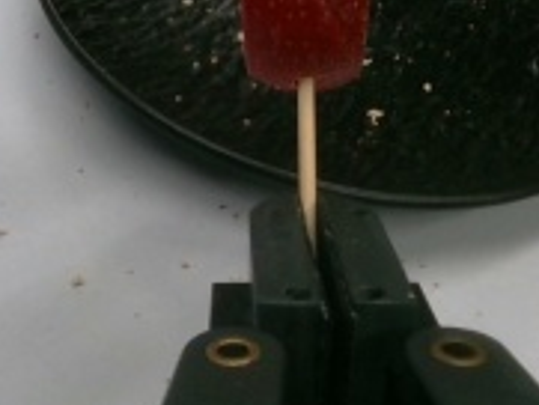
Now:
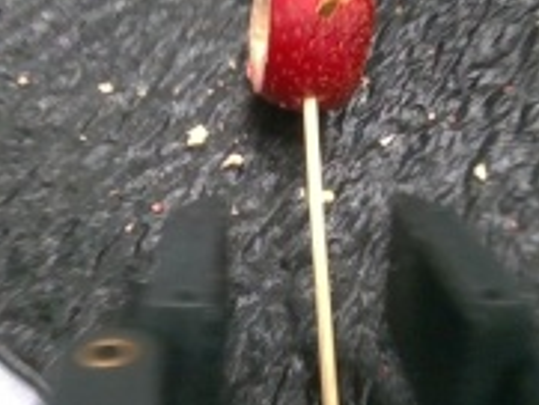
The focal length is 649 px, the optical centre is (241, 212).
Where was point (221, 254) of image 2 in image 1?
on the gripper
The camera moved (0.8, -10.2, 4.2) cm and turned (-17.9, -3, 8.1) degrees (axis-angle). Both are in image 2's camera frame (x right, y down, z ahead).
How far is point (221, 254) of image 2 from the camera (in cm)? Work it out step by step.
Same point in image 1: it moves with the camera, so can't triangulate
Depth by eye ≈ 8.7 cm
